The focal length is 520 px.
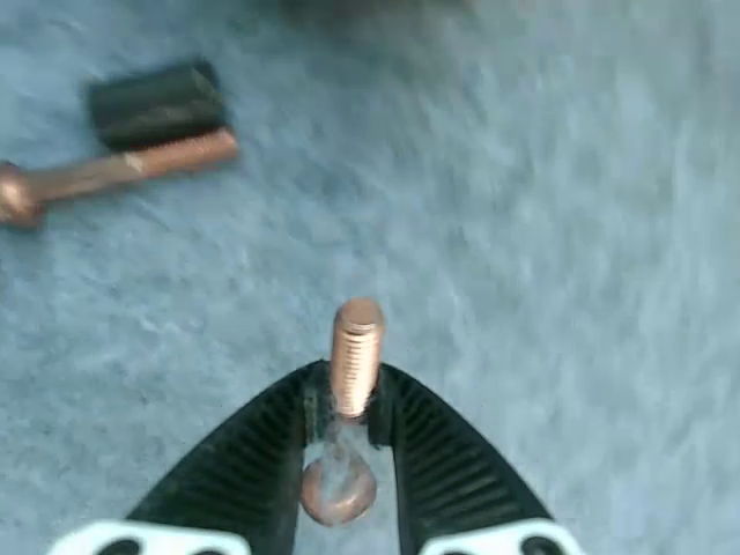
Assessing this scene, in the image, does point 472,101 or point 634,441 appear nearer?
point 472,101

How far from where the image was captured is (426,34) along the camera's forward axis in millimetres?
147

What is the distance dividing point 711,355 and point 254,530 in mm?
156

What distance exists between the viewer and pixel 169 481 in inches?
3.33

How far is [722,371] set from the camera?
17.1 cm

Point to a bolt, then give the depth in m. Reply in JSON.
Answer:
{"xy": [355, 348], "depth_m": 0.103}

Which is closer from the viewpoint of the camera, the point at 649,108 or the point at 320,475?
the point at 320,475

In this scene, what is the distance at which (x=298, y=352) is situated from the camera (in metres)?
0.167

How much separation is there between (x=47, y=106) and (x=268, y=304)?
84 mm

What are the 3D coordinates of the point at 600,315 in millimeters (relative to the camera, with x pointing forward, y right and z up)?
(166, 69, -12)

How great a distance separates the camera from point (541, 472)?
0.582 feet

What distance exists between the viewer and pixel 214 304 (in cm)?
16.4

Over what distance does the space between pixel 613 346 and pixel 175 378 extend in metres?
0.141

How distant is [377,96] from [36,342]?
0.131 metres

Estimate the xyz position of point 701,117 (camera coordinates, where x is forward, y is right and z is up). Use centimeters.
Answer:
(15.3, 9.3, 4.7)

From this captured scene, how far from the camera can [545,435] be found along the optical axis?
175 millimetres

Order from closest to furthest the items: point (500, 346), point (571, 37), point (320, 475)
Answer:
point (320, 475)
point (571, 37)
point (500, 346)

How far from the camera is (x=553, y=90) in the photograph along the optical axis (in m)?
0.151
